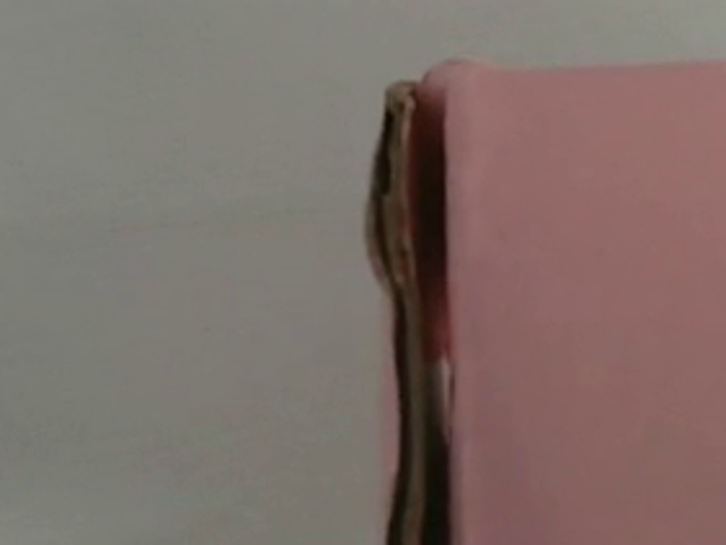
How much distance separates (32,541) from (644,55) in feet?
0.911

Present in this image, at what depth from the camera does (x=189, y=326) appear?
0.865 feet

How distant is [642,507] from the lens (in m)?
0.056

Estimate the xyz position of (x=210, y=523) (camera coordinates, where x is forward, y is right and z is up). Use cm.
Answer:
(24.2, -3.5, -5.8)

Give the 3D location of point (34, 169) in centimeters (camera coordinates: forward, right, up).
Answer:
(26.9, -8.4, 2.7)

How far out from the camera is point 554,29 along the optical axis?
1.212 feet

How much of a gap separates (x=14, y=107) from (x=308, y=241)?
0.085 meters

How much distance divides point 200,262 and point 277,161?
4.2 centimetres

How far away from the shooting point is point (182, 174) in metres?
0.284

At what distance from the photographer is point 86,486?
0.776 feet

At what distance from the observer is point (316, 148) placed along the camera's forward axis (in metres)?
0.305

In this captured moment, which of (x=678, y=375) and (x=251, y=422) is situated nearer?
(x=678, y=375)

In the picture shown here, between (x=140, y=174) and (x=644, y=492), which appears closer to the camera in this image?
(x=644, y=492)

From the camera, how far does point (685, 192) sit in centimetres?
6.4

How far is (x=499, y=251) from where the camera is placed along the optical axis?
0.208 ft

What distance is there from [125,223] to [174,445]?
0.200ft

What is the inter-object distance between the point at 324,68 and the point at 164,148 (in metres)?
0.062

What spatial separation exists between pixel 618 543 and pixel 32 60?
0.261 metres

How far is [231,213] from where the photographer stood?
0.284 metres

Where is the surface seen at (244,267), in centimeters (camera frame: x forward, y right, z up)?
(27.7, -3.1, 0.2)
